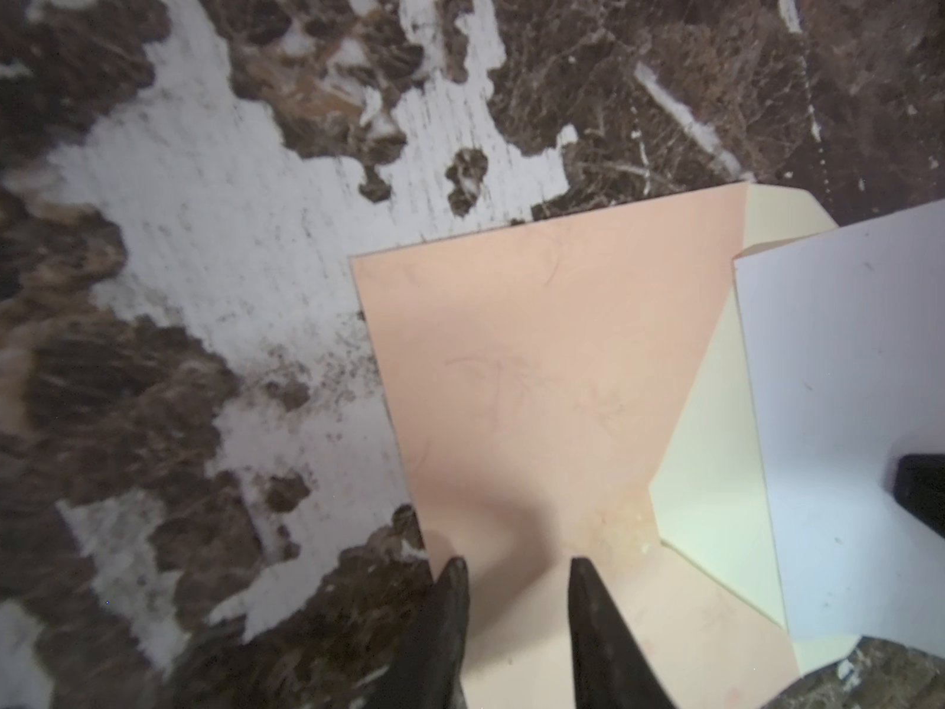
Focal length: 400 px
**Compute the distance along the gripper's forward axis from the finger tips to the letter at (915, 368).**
36 millimetres

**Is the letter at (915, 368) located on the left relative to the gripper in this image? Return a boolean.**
false

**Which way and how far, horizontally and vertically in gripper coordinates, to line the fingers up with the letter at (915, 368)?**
114 millimetres right, 34 millimetres up

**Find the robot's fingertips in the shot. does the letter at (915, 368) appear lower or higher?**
higher

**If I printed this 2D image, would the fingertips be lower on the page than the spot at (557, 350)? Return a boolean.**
true

